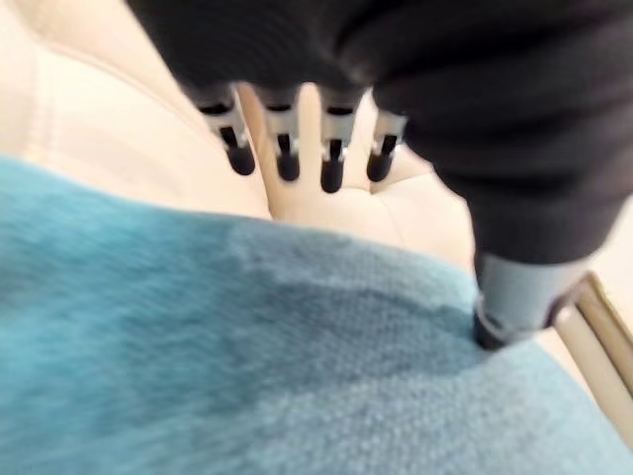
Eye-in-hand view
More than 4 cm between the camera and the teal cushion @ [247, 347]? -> Yes.
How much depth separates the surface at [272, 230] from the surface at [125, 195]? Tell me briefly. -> Close to 7.4 cm.
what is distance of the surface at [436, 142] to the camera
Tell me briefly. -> Estimated at 5.6 cm.
